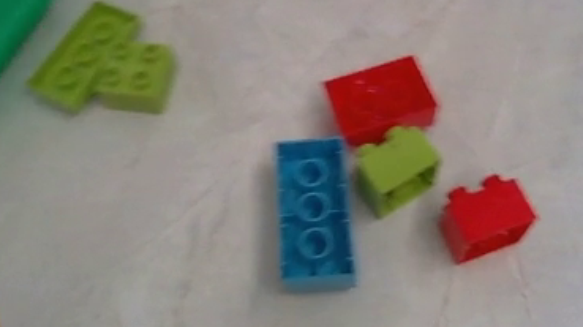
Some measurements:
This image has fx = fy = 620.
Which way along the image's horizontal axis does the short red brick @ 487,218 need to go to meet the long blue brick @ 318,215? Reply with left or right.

left

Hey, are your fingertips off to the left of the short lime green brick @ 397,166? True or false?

true

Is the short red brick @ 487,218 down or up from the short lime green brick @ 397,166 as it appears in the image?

down

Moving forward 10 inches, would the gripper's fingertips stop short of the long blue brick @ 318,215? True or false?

false

